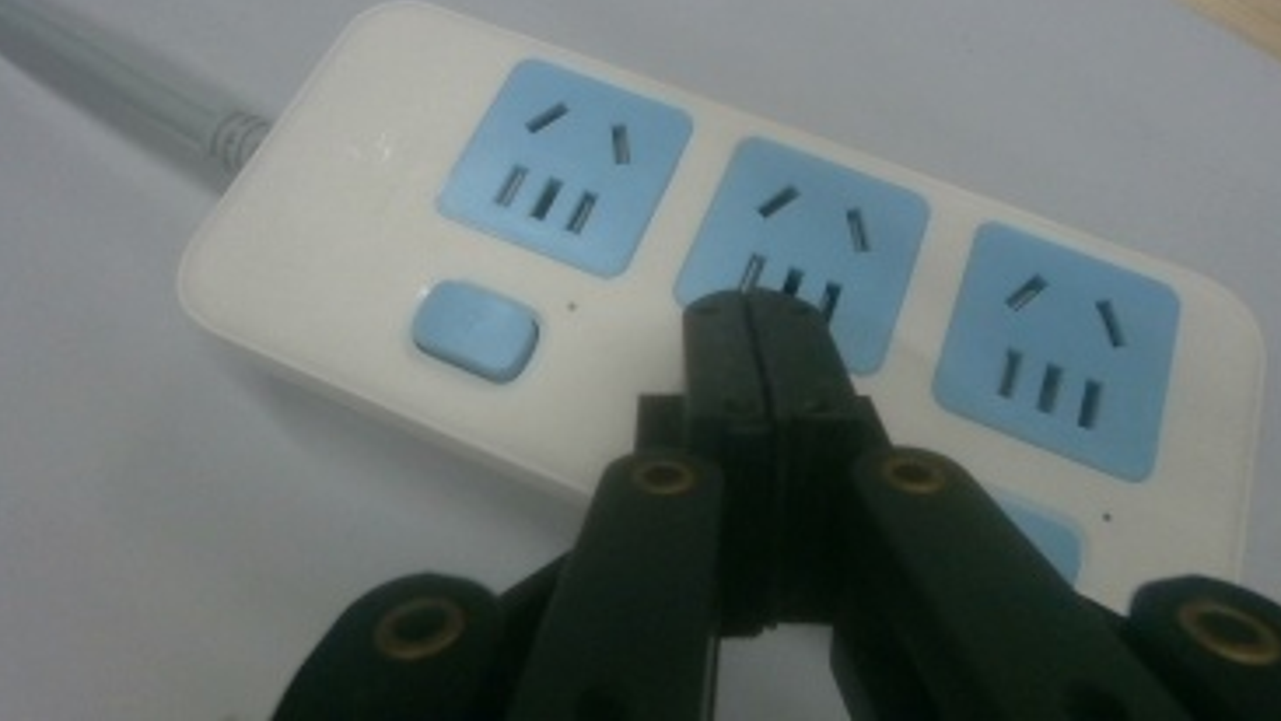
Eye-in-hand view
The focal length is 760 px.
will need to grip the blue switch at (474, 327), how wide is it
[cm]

roughly 1.2 centimeters

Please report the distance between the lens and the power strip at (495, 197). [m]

roughly 0.125 meters

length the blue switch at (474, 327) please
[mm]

roughly 19 millimeters

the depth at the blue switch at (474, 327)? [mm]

roughly 116 millimeters

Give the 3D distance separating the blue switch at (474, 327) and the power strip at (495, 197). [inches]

roughly 0.9 inches

